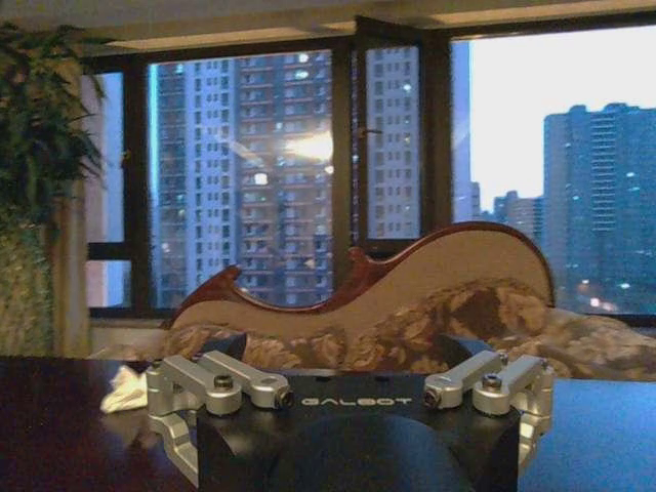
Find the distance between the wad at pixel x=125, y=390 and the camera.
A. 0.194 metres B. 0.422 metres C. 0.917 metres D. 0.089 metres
B.

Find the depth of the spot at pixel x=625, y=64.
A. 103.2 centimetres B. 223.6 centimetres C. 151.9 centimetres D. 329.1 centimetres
B.

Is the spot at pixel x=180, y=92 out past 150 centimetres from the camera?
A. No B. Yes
B.

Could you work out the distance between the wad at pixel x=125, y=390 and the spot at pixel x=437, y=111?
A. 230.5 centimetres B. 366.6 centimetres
A.

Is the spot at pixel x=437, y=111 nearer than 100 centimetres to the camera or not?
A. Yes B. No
B.

